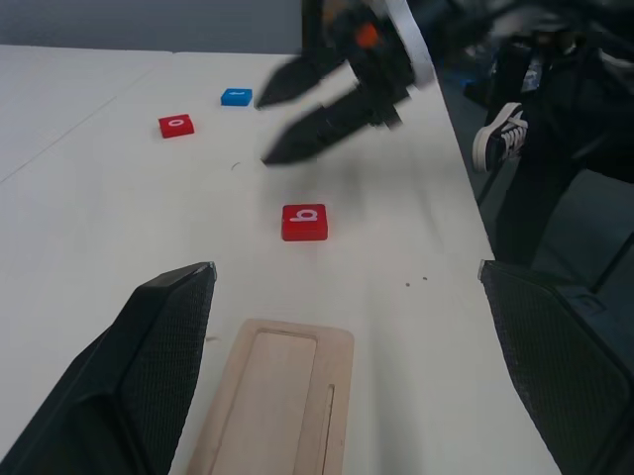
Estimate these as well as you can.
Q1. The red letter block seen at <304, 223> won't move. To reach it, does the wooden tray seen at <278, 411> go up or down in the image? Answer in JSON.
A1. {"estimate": "up"}

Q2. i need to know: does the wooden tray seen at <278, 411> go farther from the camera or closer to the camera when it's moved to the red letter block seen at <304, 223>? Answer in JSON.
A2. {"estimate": "farther"}

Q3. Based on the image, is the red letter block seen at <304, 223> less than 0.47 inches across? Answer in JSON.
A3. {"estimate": false}

